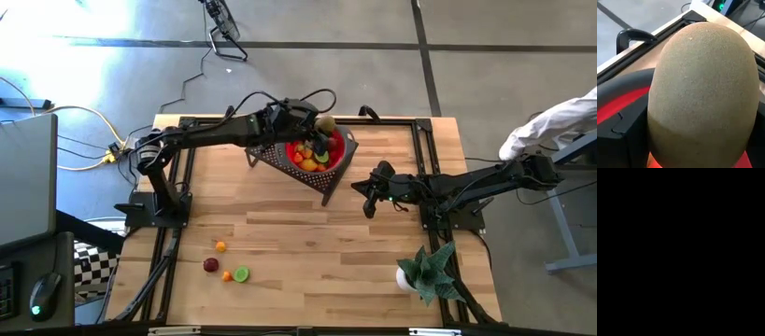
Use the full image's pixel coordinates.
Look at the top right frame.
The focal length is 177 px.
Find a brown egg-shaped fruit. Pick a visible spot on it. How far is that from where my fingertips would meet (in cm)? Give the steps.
Where the fingertips would meet: at (695, 102), depth ~ 11.0 cm
Brown egg-shaped fruit: at (702, 81), depth ~ 6.9 cm
Forward = object depth - fingertip depth = 6.9 - 11.0 = -4.1 cm
Right of the fingertips ~ -0.1 cm
Down from the fingertips ~ -1.5 cm
Straight-line distance = sqrt(forward**2 + right**2 + down**2) = sqrt((-4.1)**2 + (-0.1)**2 + (-1.5)**2) = 4.4 cm
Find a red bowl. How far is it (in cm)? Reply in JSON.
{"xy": [607, 110], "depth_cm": 14.5}
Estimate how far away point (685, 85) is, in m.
0.070
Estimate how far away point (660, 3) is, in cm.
207.8
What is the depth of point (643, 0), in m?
2.033
